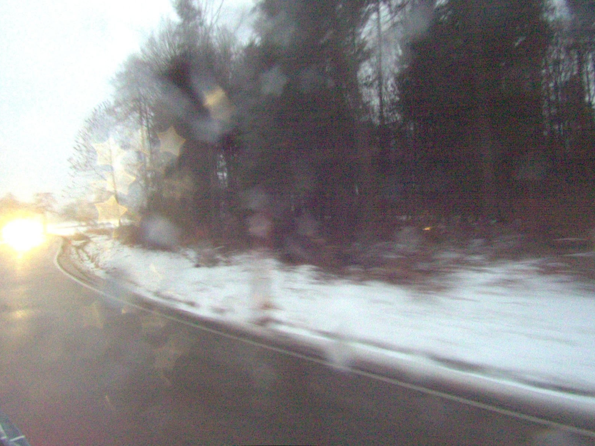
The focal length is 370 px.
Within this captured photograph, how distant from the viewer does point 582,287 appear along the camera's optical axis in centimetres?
730

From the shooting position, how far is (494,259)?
12.3 metres

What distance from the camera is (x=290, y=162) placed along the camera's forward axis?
14.3m

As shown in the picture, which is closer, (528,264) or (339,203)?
(528,264)

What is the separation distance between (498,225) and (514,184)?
965cm

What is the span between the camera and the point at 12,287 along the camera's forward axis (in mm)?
9720

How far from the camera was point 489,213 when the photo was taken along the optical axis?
16812mm

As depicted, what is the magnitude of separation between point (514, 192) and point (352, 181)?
46.6ft

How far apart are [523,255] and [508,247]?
0.54 meters

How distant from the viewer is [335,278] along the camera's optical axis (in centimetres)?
969

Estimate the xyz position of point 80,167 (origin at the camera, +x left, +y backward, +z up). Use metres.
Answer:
(19.02, -31.71, 4.77)

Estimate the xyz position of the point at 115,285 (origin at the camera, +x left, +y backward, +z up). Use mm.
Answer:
(5925, -11781, -1976)

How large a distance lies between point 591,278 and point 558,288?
820mm

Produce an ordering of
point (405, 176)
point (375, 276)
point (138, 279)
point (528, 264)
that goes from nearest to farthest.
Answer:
1. point (375, 276)
2. point (528, 264)
3. point (138, 279)
4. point (405, 176)

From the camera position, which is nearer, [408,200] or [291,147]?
[408,200]

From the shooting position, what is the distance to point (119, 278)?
12.7 meters

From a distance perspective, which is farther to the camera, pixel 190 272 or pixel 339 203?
pixel 339 203

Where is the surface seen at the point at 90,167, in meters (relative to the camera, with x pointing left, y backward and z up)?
(18.06, -31.52, 4.71)

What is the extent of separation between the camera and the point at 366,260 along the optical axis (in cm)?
1085

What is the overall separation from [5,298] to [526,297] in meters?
11.1

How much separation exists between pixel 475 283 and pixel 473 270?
1743 millimetres

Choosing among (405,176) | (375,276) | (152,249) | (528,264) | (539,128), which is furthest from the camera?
(405,176)

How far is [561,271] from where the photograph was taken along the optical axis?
8.98 meters
